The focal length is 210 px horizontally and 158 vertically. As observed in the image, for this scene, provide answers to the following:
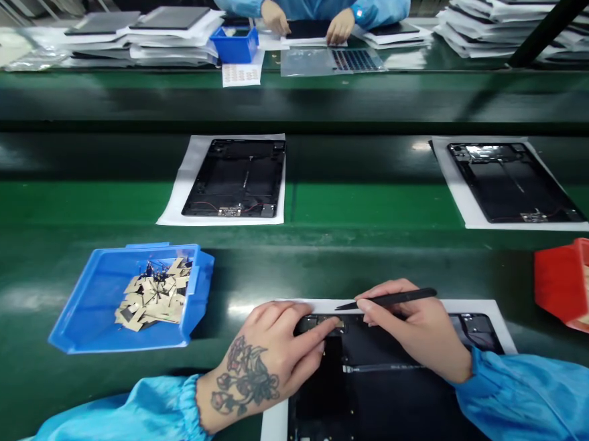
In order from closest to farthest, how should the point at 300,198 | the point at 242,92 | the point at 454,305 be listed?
the point at 454,305
the point at 300,198
the point at 242,92

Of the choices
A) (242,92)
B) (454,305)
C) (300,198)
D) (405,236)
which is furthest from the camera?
(242,92)

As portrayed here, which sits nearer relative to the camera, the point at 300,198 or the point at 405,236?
the point at 405,236

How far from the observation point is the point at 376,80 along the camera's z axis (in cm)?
73.4

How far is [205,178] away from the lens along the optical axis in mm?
415

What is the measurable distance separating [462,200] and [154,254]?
512mm

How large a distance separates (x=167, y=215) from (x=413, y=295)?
379 millimetres

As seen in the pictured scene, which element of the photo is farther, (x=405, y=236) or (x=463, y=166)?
(x=463, y=166)

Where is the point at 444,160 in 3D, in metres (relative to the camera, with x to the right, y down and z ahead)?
(0.298, -0.159, 0.399)

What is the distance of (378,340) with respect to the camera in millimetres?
249

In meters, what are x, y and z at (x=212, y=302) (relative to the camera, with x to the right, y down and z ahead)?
(-0.106, 0.142, 0.290)

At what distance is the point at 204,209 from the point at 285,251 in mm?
173

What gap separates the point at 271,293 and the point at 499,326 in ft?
0.933

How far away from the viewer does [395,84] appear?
73.1 centimetres

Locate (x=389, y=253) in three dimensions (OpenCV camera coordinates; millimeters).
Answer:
(141, 63, 306)

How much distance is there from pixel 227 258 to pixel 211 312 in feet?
0.300

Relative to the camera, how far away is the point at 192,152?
44.4 cm

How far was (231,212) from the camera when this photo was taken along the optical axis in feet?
1.201

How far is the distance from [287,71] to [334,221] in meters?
0.609

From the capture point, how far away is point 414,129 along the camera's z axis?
46.82 inches

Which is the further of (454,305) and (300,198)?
(300,198)

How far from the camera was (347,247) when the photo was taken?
0.314 meters

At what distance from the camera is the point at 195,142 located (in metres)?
0.461
